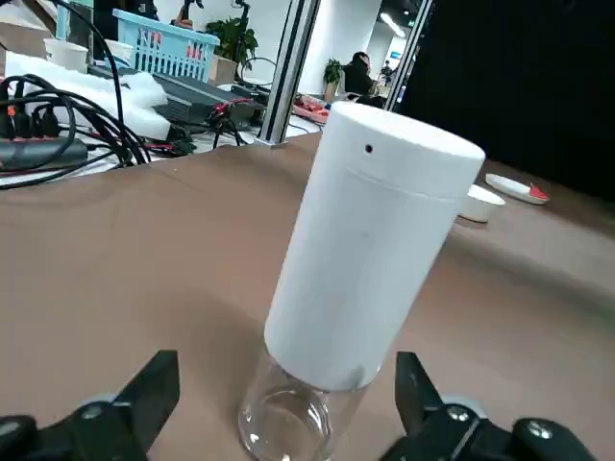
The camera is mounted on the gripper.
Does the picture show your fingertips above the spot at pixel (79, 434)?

yes

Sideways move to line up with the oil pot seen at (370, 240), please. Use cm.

right 3.0 cm

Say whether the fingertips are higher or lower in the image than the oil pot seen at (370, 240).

lower

